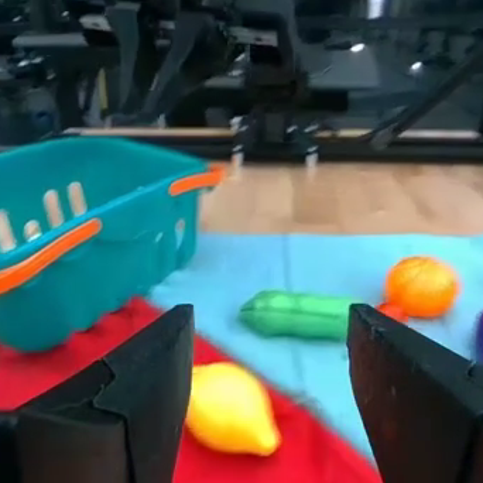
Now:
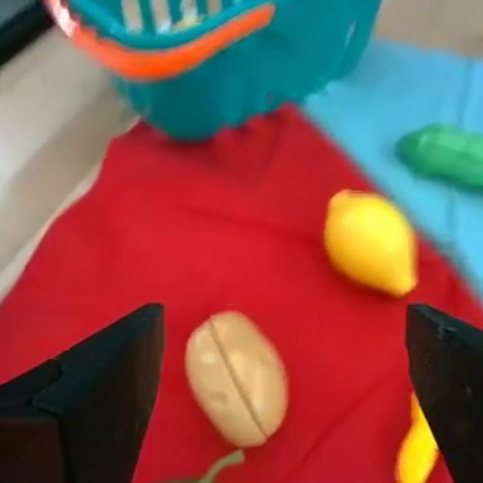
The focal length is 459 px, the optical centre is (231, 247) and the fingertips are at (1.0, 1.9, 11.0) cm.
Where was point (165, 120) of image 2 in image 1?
[12, 335]
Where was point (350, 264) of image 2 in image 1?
[214, 434]
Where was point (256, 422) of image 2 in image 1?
out of view
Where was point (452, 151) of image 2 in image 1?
[286, 310]
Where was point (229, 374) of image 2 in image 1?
out of view
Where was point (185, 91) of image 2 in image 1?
[28, 303]
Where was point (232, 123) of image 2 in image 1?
[82, 326]
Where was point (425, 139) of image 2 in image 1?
[260, 303]
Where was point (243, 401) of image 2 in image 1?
out of view
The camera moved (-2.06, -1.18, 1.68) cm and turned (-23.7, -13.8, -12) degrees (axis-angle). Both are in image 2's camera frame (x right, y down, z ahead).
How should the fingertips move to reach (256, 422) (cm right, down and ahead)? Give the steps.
Match in image 1: out of view, so can't triangulate
Depth by eye ≈ 17.9 cm
Right of the camera = (x − centre x) × depth ÷ focal length = (256 − 231) × 17.9 ÷ 459 = 1.0 cm
Down from the camera = (y − centre y) × depth ÷ focal length = (422 − 247) × 17.9 ÷ 459 = 6.8 cm
Offset = (right, down, depth) − fingertips = (1.0, 6.8, 17.9) − (1.0, 1.9, 11.0) = (0.0, 4.9, 6.9) cm
Would the fingertips close on that exact spot? no
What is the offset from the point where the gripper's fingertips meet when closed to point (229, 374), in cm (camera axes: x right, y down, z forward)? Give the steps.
Match in image 1: out of view, so can't triangulate
Depth by eye ≈ 18.1 cm
Right of the camera = (x − centre x) × depth ÷ focal length = (229 − 231) × 18.1 ÷ 459 = -0.1 cm
Down from the camera = (y − centre y) × depth ÷ focal length = (374 − 247) × 18.1 ÷ 459 = 5.0 cm
Offset = (right, down, depth) − fingertips = (-0.1, 5.0, 18.1) − (1.0, 1.9, 11.0) = (-1.1, 3.1, 7.1) cm
Would the fingertips close on that exact spot? no
